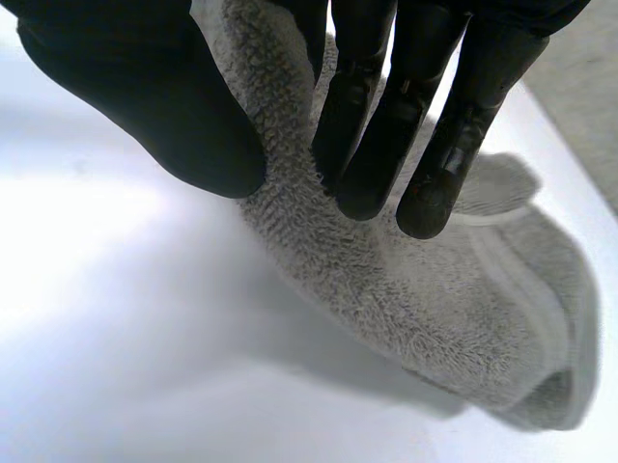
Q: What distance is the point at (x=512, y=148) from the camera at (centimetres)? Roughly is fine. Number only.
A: 56
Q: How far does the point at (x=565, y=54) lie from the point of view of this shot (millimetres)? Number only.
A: 659
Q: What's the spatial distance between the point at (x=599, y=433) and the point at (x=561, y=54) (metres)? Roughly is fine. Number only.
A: 0.62
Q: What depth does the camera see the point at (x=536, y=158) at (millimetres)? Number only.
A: 582
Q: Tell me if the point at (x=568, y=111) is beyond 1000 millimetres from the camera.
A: No
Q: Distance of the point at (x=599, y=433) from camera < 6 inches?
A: No
